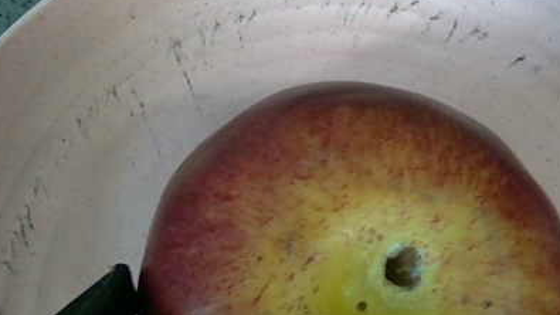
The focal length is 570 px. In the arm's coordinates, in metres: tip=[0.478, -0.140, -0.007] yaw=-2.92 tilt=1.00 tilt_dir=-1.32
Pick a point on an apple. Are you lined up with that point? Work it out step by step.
Apple: pixel (356, 305)
Where the gripper would land if lowered straight down: (344, 289)
Error right in the image ~ 0.000 m
Error up in the image ~ -0.008 m
Image right, in the arm's axes = (cos(yaw), sin(yaw)) = (cos(-2.92), sin(-2.92)) = (-0.976, -0.220)
Image up, in the arm's axes = (-sin(yaw), cos(yaw)) = (0.220, -0.976)
Move = error right * image right + error up * image up = 0.000 * (-0.976, -0.220) + (-0.008) * (0.220, -0.976) = (-0.002, 0.008) m
New position = tip + move = (0.478, -0.140) + (-0.002, 0.008) = (0.476, -0.132) m
Distance to move = sqrt((-0.002)**2 + 0.008**2) = 0.008 m
Lined up (within 0.02 m)? 0.008 < 0.02, so yes
